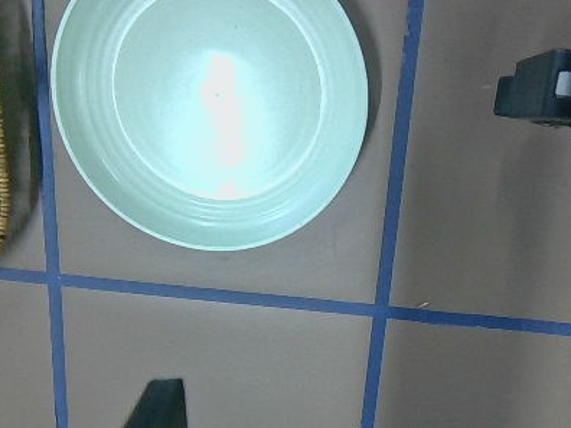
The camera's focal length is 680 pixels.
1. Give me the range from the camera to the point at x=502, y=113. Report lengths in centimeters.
Roughly 31.2 cm
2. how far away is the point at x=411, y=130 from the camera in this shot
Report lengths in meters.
Roughly 0.429 m
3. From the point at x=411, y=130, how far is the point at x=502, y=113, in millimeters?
Roughly 119 mm
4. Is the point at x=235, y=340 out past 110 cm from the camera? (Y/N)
N
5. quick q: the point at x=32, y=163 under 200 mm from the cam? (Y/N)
N
